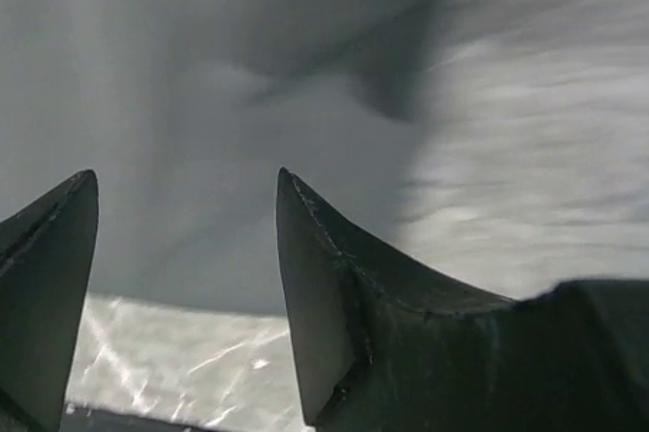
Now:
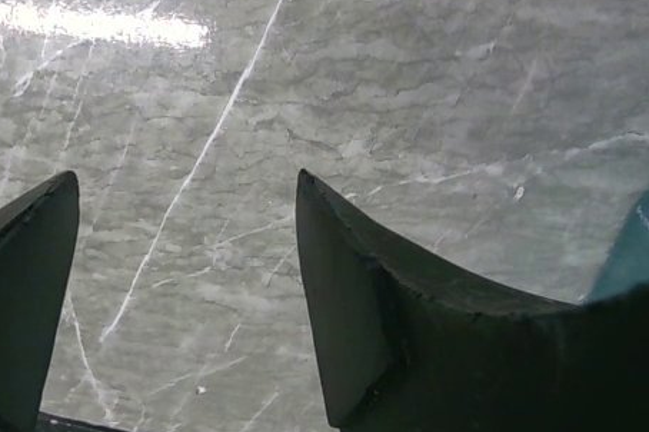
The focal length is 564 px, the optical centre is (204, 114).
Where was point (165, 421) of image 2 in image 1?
[212, 405]
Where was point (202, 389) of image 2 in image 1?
[260, 363]
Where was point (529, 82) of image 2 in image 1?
out of view
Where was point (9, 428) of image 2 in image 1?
on the gripper
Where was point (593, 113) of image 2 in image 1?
out of view
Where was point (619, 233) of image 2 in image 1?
out of view
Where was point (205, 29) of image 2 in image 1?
out of view
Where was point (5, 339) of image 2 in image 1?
on the gripper
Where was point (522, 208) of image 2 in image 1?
out of view
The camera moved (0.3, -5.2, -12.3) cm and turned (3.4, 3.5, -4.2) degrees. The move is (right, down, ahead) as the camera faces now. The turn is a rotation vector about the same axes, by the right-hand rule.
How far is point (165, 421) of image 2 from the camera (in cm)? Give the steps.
Same point in image 1: (212, 405)
Lens distortion: small
Without the rotation = (212, 405) rotated by (-3.4, -3.5, 4.2) degrees = (154, 448)
Shift in y = 448 - 421 = 27 px
Pixels from centre = 448 - 114 = 334 px
Depth = (focal length · move down - pixels from centre · move ahead) / shift = (564 · (-5.2) - 334 · (-12.3)) / 27 = (-2932.8 - (-4108.2)) / 27 = 1175.4 / 27 = 43.5 cm
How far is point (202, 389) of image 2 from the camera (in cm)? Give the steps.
Same point in image 1: (260, 363)
Lens distortion: small
Without the rotation = (260, 363) rotated by (-3.4, -3.5, 4.2) degrees = (206, 405)
Shift in y = 405 - 389 = 16 px
Pixels from centre = 405 - 114 = 291 px
Depth = (focal length · move down - pixels from centre · move ahead) / shift = (564 · (-5.2) - 291 · (-12.3)) / 16 = (-2932.8 - (-3579.3)) / 16 = 646.5 / 16 = 40.4 cm
